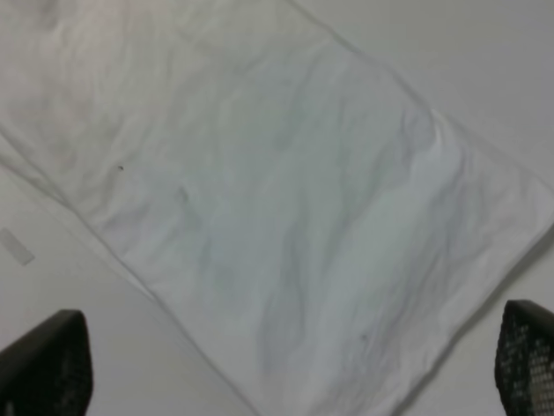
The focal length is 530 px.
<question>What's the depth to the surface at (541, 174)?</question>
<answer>14.2 inches.</answer>
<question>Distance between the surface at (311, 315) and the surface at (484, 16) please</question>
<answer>9.7 inches.</answer>
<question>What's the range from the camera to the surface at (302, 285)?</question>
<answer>13.6 inches.</answer>
